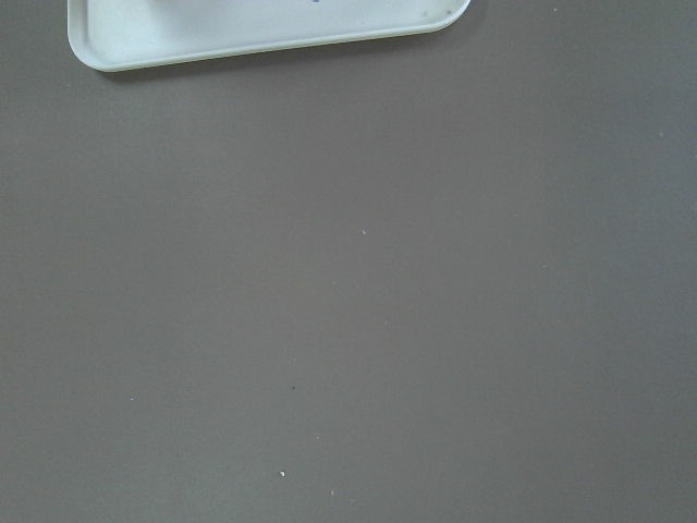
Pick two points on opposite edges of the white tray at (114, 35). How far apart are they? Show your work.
True size ≈ 25.3 cm
Opposite edges: (69, 35), (396, 35)
Apparent size = 396 − 69 = 327 px
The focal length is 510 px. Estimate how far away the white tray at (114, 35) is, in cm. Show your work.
Depth = focal length × true size / apparent size = 510 × 25.3 / 327 = 39.5 cm
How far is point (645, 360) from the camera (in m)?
0.333
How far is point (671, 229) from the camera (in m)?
0.335
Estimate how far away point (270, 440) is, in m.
0.361
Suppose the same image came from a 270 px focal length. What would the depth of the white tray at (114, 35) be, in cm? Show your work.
Depth = focal length × true size / apparent size = 270 × 25.3 / 327 = 20.9 cm
